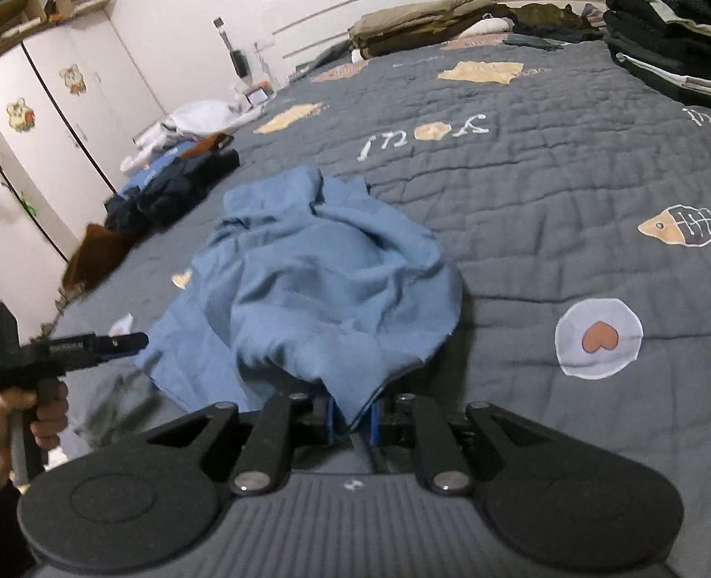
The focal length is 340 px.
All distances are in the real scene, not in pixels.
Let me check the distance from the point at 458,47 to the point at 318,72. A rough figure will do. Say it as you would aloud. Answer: Sixty-eight centimetres.
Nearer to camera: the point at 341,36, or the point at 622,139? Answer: The point at 622,139.
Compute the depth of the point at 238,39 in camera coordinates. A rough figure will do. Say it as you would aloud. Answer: One hundred fifty-five centimetres.
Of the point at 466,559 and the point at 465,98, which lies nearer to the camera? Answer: The point at 466,559.
